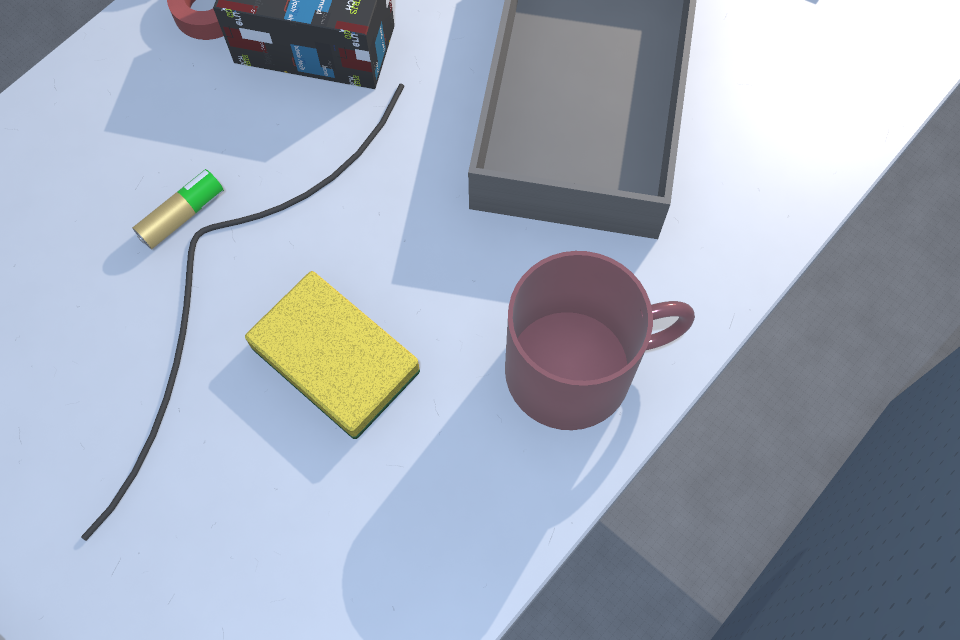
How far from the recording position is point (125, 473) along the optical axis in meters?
0.703

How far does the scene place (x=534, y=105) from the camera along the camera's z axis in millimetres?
807

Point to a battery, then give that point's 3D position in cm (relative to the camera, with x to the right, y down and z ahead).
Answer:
(178,209), at (-22.3, -8.2, 75.6)

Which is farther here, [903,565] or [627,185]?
[903,565]

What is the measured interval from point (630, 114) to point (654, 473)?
0.966 m

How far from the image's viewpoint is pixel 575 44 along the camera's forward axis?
0.828m

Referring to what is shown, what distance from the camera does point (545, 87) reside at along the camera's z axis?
0.813 m

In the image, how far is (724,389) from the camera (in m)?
1.714

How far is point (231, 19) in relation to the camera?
0.770 metres

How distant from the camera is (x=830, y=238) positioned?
2.521 feet

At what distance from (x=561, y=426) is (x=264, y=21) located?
37.2cm

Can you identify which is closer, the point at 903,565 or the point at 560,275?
the point at 560,275

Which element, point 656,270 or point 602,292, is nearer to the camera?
point 602,292

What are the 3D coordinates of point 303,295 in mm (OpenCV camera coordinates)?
(-125, -17, 724)

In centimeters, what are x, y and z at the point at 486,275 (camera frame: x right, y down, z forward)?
(0.5, -3.3, 75.6)

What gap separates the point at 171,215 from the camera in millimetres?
754

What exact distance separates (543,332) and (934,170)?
1404 millimetres

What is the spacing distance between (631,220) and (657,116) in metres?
0.107
